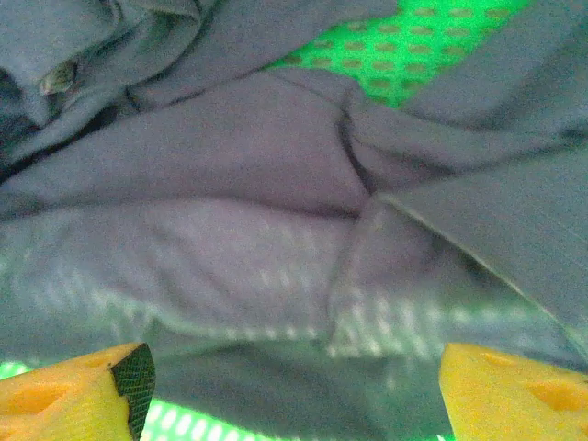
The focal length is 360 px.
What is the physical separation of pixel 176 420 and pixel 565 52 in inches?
7.60

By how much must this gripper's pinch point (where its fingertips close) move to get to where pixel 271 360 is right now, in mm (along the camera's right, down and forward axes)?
(-10, 22, 57)

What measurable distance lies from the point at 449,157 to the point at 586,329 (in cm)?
5.6

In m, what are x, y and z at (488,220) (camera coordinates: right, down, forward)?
(0.052, -0.001, 0.096)

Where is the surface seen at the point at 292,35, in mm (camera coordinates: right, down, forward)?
(-1, -71, 135)

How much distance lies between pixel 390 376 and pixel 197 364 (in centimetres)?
8.0

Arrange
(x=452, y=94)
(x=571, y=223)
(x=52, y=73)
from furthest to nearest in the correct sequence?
(x=52, y=73), (x=452, y=94), (x=571, y=223)

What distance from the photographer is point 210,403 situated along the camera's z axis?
0.150 m

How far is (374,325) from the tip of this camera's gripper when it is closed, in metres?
0.034

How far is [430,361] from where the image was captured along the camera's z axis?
0.129 m

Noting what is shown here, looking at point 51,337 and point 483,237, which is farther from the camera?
point 51,337

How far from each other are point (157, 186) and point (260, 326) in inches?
2.62

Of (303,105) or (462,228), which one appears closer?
(462,228)

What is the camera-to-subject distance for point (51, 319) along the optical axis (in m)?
0.142

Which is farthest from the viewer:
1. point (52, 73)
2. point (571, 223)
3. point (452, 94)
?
point (52, 73)

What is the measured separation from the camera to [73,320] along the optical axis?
14.0cm

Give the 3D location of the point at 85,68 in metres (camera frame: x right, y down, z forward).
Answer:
(-0.083, -0.062, 0.143)

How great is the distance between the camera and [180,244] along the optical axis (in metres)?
0.130

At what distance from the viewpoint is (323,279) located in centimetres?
12.0

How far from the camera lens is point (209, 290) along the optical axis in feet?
0.427

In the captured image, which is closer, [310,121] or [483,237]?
[483,237]

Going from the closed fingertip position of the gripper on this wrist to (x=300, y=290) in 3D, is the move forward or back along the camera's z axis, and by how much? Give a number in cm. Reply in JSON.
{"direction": "forward", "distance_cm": 3.0}

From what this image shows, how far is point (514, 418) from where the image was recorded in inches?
2.50

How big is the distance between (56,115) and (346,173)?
12.3 cm

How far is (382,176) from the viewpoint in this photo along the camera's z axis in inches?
4.62

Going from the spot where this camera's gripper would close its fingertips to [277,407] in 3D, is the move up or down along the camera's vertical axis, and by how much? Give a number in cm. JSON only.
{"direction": "down", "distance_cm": 3.9}

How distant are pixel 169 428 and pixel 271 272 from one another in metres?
0.090
